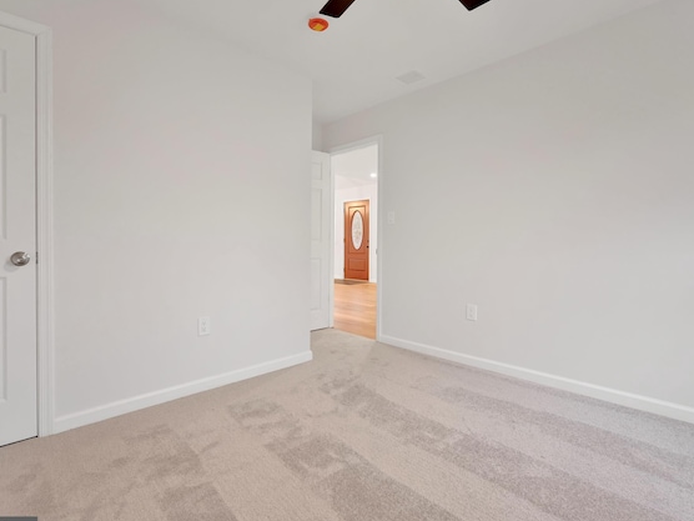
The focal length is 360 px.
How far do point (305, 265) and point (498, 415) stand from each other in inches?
70.0

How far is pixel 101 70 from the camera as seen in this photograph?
6.52 feet

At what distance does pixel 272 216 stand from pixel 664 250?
101 inches

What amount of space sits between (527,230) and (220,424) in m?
2.46

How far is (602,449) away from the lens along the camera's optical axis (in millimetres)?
1880

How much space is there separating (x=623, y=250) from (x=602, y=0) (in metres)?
1.49

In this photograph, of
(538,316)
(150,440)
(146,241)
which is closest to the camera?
(150,440)

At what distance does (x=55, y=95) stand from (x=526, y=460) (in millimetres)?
2981

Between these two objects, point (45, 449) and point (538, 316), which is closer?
point (45, 449)

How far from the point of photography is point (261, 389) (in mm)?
2533

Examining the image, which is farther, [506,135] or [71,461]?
[506,135]

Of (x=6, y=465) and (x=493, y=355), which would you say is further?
(x=493, y=355)

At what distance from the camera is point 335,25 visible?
92.3 inches

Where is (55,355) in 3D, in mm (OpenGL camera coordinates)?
(-1549, -501, -1917)

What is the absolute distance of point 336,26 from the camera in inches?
92.7

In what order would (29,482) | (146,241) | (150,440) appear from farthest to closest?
(146,241) → (150,440) → (29,482)

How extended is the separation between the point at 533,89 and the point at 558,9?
0.56 m

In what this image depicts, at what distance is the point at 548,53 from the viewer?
2572 mm

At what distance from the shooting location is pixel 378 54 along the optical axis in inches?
107

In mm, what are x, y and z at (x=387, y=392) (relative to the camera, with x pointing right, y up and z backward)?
(273, -895, -2511)

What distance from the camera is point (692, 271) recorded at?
2132 mm

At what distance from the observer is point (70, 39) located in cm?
188

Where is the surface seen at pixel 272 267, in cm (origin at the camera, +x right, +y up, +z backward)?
(-59, -6, -288)
